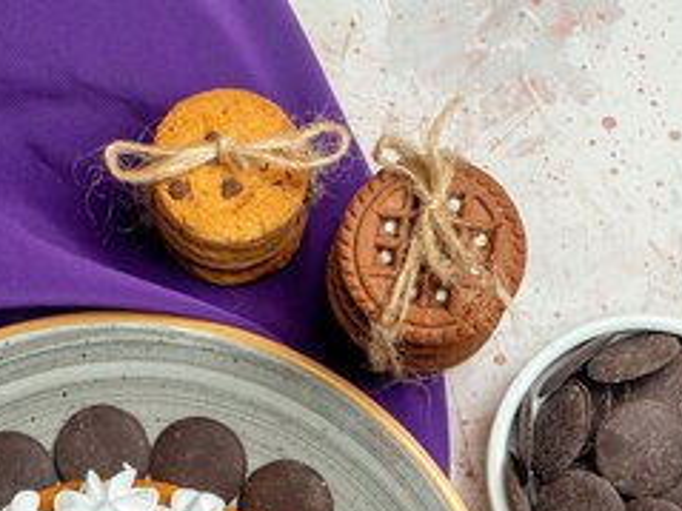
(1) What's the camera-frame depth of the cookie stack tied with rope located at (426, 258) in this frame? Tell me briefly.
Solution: 0.863 m, roughly.
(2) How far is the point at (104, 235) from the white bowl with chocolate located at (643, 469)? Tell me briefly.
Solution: Approximately 0.200 m.
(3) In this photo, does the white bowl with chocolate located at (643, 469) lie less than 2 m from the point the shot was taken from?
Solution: yes
